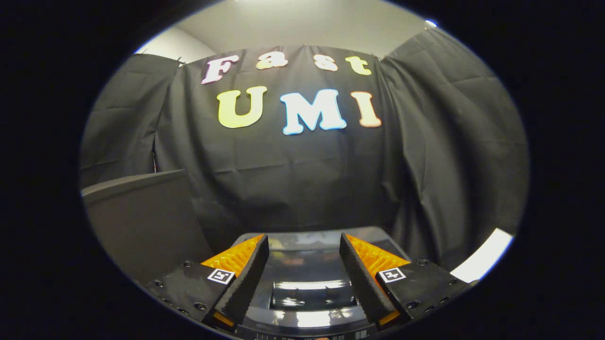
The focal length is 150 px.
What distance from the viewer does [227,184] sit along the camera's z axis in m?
0.798

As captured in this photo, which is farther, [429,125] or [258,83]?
[258,83]

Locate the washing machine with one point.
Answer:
(309, 250)

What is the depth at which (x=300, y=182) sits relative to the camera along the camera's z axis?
0.844m

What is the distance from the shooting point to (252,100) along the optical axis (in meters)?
0.819

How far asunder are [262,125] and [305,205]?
1.892ft

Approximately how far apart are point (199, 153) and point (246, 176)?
1.138ft

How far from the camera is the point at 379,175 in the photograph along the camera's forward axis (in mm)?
899

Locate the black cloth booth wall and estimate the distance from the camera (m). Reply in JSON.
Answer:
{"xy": [302, 180], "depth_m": 0.846}

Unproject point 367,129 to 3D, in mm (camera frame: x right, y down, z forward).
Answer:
(389, -339, 877)

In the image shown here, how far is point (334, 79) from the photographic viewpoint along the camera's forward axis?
0.854 m

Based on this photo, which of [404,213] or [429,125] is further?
[404,213]

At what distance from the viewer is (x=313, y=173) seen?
2.793 ft

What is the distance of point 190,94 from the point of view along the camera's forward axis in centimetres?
68.6

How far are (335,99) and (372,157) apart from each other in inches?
18.90

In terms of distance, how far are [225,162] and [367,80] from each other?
3.927ft

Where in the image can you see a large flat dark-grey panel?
[142,216]

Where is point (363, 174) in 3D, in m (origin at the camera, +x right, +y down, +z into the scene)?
(0.350, -0.015, 0.885)

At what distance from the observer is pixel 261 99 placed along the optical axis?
0.828 m
